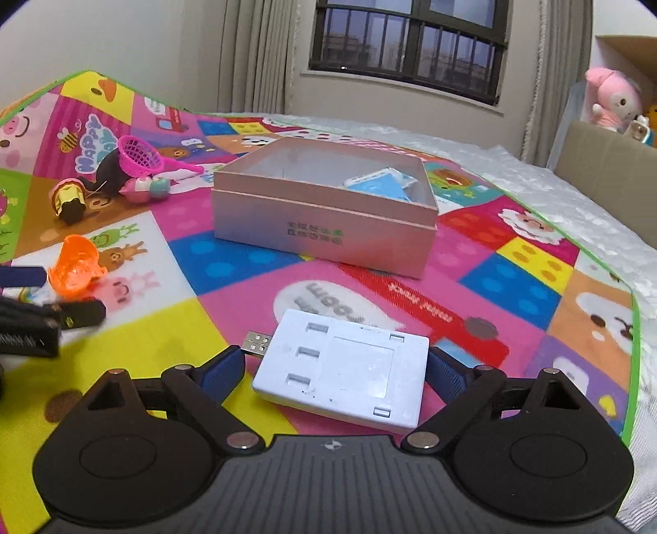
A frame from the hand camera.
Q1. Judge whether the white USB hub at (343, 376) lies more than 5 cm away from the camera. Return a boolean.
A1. true

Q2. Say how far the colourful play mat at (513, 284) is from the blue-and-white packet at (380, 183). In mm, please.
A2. around 174 mm

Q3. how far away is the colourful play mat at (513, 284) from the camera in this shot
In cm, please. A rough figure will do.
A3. around 27 cm

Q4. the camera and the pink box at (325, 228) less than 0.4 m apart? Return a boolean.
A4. true

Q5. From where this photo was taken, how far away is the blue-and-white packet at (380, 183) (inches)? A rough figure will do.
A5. around 12 in

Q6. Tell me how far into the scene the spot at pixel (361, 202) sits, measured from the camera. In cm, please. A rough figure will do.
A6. around 24 cm

